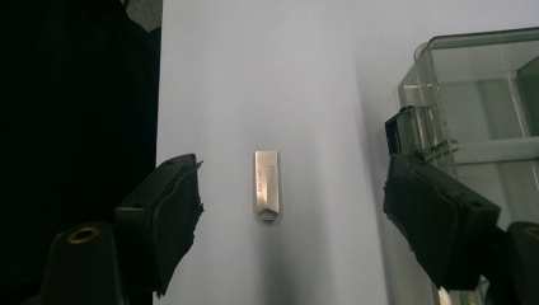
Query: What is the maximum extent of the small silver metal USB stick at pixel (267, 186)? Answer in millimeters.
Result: 37 millimeters.
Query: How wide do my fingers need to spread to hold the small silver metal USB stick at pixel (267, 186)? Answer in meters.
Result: 0.012 meters.
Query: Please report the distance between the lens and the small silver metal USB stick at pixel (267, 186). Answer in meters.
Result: 0.150 meters.
